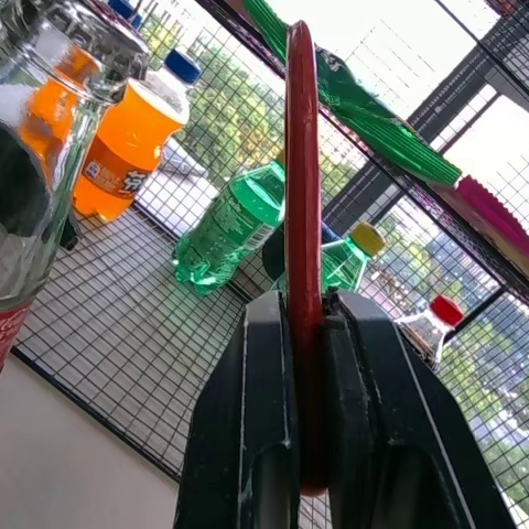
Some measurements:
1. What size is the red bottle opener along its longest edge, in millimeters? Leave out the unit.
92
